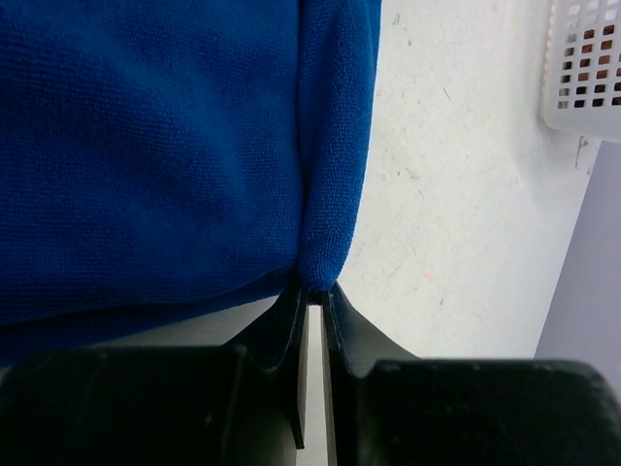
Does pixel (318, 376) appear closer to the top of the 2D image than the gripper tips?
no

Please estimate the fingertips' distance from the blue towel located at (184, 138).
about 7.2 cm

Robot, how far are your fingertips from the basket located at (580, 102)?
about 30.7 cm

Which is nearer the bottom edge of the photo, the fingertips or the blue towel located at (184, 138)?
the fingertips

